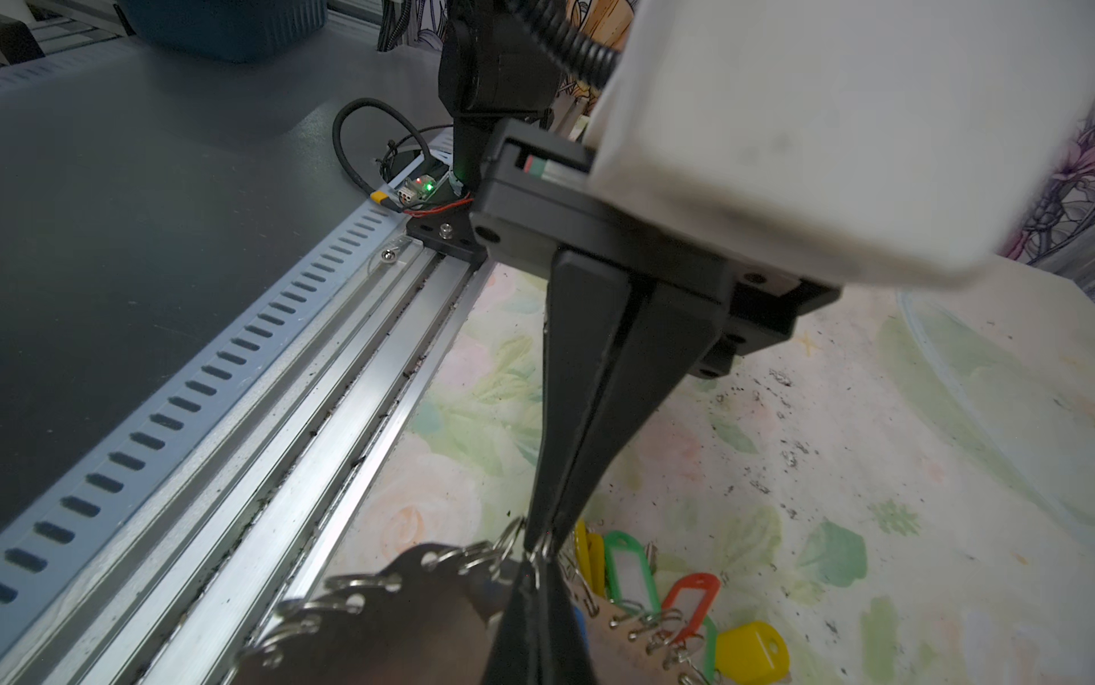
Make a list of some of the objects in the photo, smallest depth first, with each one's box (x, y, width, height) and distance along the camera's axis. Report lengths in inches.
yellow plastic key tag: [715, 622, 75, 63]; 7.1 in
yellow plastic key tag: [604, 531, 56, 83]; 7.3 in
red plastic key tag: [662, 573, 59, 71]; 7.7 in
yellow plastic key tag: [587, 532, 19, 65]; 7.7 in
perforated metal strip: [0, 202, 403, 452]; 8.8 in

